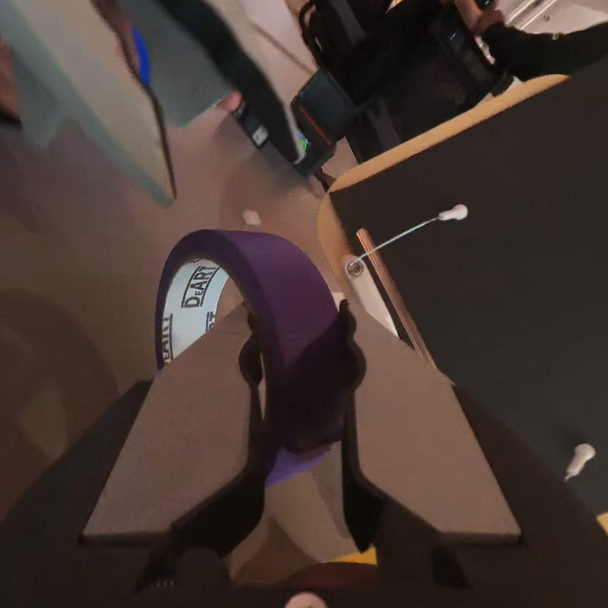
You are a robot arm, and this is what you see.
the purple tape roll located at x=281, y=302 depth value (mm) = 116
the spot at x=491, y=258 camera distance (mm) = 297
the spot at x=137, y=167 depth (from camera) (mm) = 121
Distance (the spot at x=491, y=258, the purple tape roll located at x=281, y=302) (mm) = 232
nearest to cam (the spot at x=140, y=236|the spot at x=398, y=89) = spot at x=140, y=236
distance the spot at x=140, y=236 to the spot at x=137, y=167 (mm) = 171
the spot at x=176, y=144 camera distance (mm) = 367
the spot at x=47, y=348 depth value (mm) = 199
